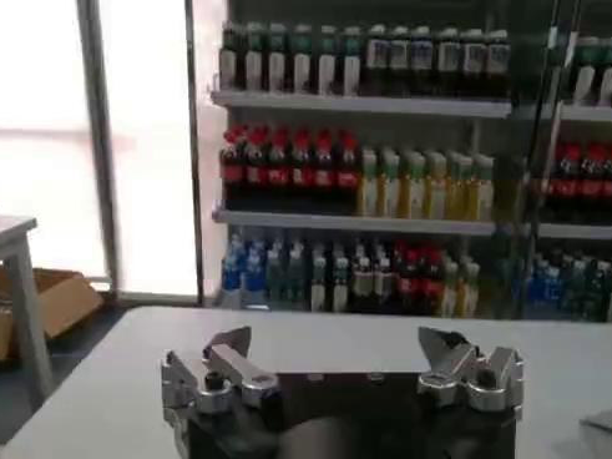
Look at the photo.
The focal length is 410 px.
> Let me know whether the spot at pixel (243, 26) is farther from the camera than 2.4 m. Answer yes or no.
No
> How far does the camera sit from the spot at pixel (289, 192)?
129 cm
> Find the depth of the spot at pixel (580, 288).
131 cm
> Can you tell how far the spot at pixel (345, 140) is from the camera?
130 cm
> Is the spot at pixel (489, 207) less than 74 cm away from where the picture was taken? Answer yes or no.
No
